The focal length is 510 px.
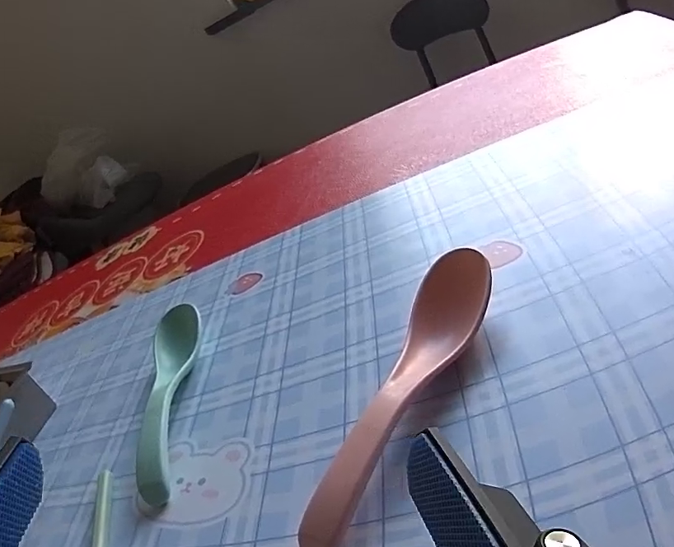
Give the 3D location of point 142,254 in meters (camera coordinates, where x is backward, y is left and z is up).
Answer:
(-0.539, 0.216, 0.023)

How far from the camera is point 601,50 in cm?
42.0

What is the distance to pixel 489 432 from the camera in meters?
0.174

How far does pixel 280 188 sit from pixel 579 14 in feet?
3.615

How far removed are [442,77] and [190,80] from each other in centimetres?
62.4

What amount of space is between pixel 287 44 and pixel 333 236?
96.6 centimetres

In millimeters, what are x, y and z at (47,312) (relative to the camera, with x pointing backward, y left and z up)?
(-543, 347, -45)

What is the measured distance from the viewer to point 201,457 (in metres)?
0.226

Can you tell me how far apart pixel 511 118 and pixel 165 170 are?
3.649 feet

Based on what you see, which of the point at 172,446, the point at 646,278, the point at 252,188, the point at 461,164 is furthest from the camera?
the point at 252,188

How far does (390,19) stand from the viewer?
1127 mm

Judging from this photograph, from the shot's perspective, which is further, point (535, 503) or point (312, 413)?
point (312, 413)

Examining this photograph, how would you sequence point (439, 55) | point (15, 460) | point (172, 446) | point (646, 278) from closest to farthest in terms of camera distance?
point (15, 460) → point (646, 278) → point (172, 446) → point (439, 55)

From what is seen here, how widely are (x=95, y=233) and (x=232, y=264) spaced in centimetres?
81.2

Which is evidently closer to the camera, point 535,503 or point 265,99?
point 535,503

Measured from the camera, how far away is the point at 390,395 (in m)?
0.184

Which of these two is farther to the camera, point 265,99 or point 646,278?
point 265,99

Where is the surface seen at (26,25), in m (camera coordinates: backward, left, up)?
(-1.078, 0.792, 0.706)

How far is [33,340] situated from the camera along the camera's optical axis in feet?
1.593

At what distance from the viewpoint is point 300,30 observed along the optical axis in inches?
44.97

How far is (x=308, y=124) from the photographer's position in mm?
1258

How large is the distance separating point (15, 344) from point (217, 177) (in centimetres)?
80.0

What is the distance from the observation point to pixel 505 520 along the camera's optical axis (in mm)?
81
